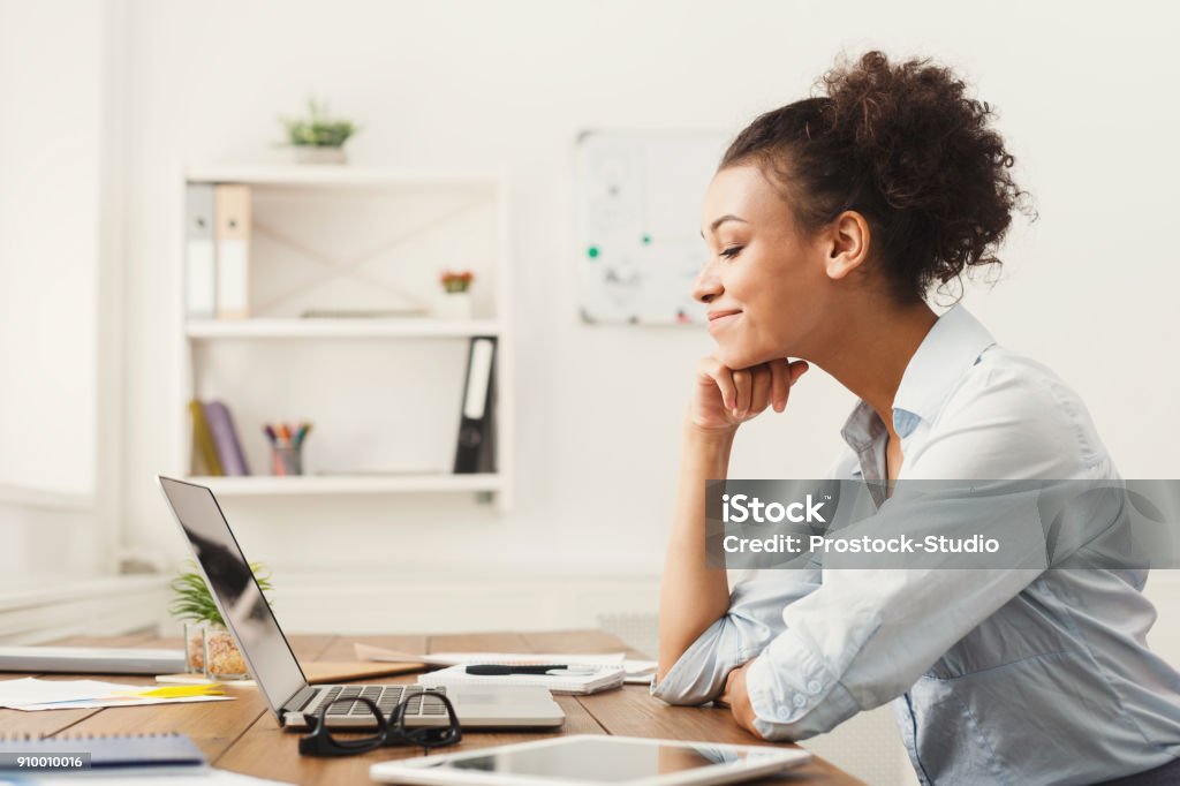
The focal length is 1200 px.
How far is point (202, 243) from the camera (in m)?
2.842
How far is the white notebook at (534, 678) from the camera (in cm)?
128.7
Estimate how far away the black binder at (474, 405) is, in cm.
289.6
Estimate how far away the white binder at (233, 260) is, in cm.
285.5
